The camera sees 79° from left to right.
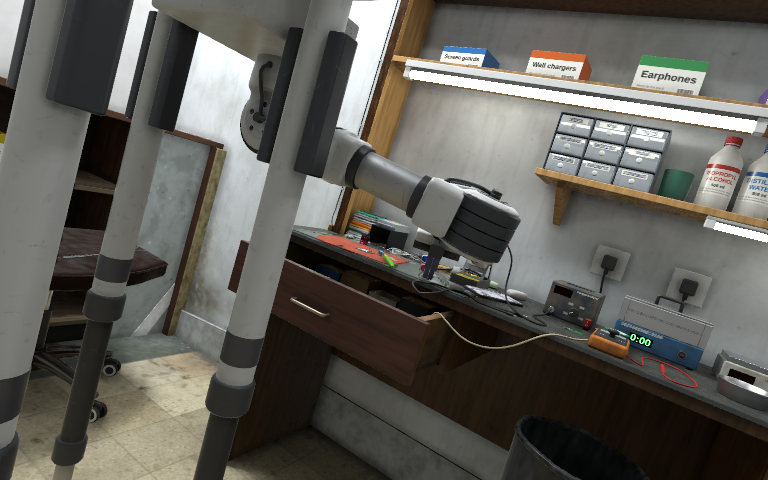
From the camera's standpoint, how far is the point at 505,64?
4.916ft

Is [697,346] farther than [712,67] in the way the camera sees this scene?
No

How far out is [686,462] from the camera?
1177mm

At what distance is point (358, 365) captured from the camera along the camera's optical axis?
1672 mm

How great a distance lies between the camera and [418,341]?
36.42 inches

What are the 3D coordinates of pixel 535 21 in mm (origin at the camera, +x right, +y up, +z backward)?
(477, 688, -1459)

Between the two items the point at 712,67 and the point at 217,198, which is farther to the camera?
the point at 217,198

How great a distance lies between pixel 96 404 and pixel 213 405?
3.617 feet

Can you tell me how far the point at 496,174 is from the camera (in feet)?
4.890

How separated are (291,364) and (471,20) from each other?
1.307 meters

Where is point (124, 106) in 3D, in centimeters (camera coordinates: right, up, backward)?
(-119.6, 61.5, -213.6)

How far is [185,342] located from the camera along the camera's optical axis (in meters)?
2.145

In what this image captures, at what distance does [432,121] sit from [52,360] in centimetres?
145.1

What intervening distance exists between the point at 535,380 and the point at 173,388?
1.299 meters

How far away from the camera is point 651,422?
4.000 feet

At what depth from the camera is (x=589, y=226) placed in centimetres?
134.5

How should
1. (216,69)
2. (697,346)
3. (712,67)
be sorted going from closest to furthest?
(697,346)
(712,67)
(216,69)

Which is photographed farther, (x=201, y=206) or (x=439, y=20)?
(x=201, y=206)

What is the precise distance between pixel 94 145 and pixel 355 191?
1319mm

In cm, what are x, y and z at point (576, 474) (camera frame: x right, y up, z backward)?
(43.4, -52.9, -104.5)

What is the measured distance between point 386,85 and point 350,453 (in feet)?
4.231

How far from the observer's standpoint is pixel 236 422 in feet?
2.024

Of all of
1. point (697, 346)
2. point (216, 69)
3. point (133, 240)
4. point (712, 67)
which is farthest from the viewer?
point (216, 69)
